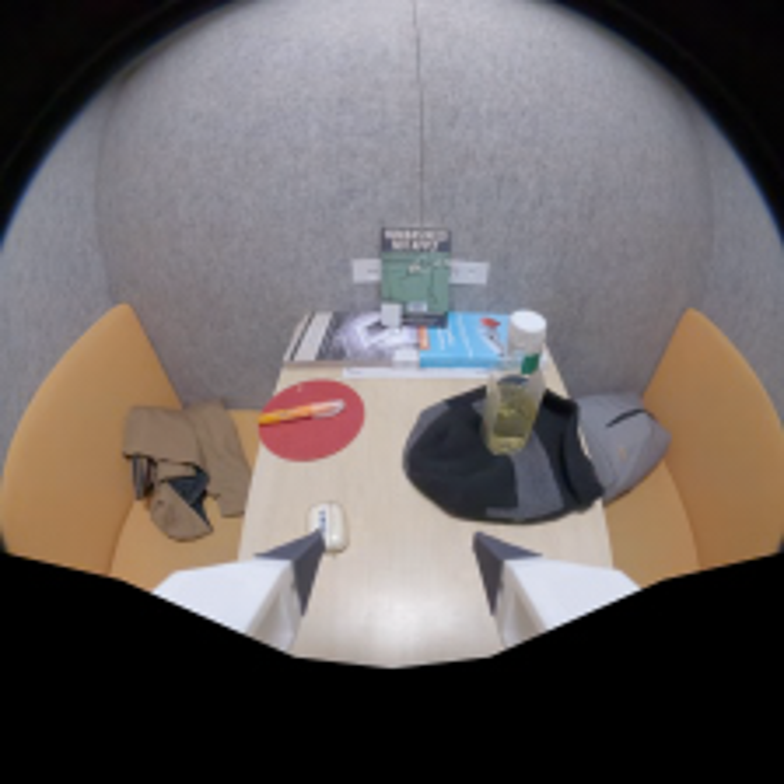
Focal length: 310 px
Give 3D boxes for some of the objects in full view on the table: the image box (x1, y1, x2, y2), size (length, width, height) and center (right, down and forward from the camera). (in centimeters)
1. white computer mouse: [308, 500, 350, 553], [5.4, 4.2, 2.5], [-6.9, 15.6, 32.1] cm

